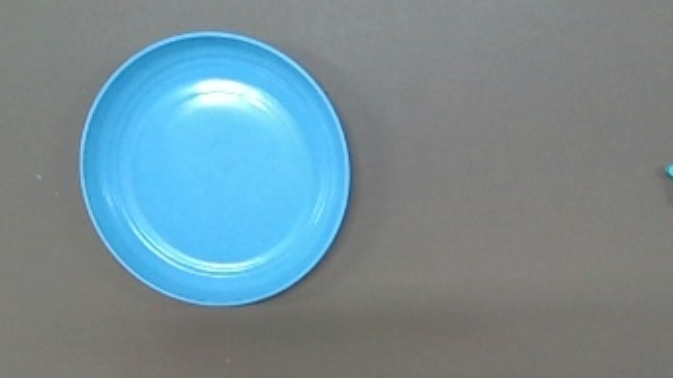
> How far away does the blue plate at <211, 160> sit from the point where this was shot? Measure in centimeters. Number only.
57
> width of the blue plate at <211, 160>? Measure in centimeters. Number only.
19
